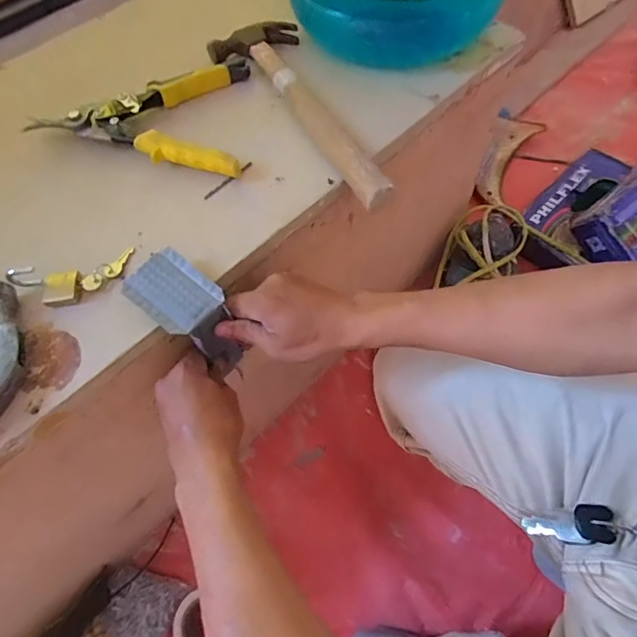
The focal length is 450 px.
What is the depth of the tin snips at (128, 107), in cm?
49.3
